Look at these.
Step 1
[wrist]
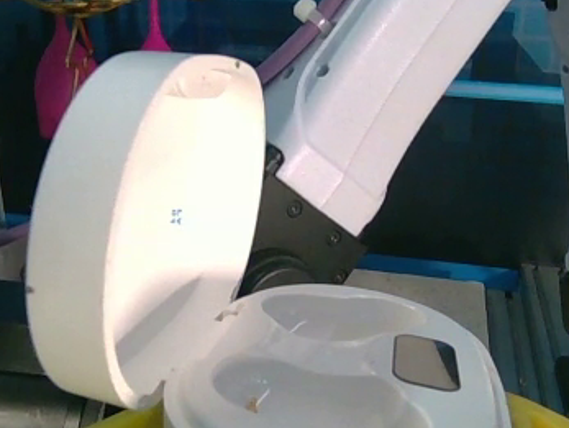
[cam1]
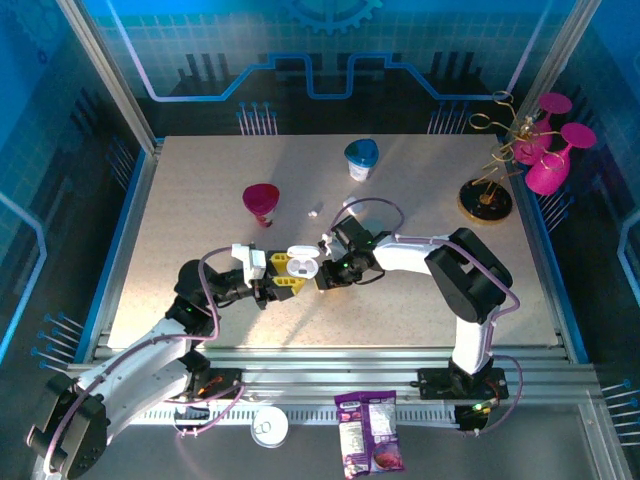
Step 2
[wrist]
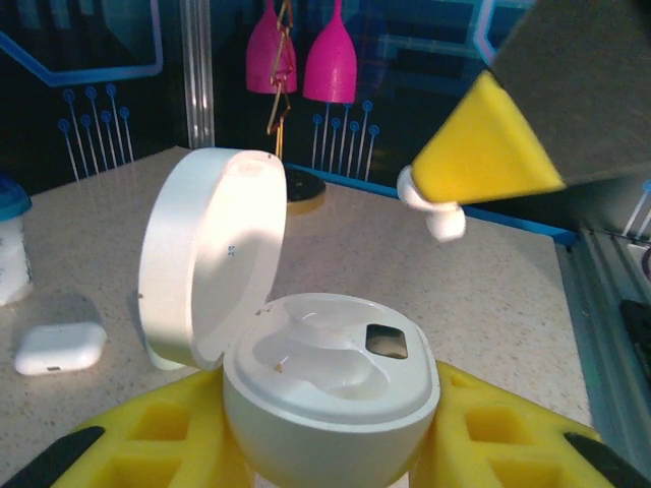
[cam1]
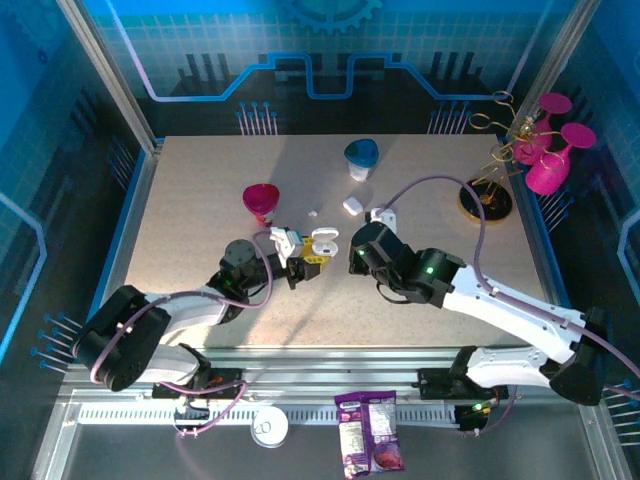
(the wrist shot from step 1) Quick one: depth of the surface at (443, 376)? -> From the lens, the surface at (443, 376) is about 0.075 meters away.
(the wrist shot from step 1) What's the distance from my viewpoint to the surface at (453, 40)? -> The estimated depth of the surface at (453, 40) from the camera is 0.247 meters.
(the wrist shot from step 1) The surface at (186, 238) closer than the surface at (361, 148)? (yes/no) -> Yes
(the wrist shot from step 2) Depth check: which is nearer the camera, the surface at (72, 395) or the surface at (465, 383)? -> Between the surface at (72, 395) and the surface at (465, 383), the lens is nearest to the surface at (465, 383).
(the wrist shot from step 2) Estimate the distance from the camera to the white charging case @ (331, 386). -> From where the picture was taken, the white charging case @ (331, 386) is about 0.064 meters away.
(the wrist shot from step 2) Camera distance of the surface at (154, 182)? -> In camera coordinates, the surface at (154, 182) has a depth of 0.635 meters.
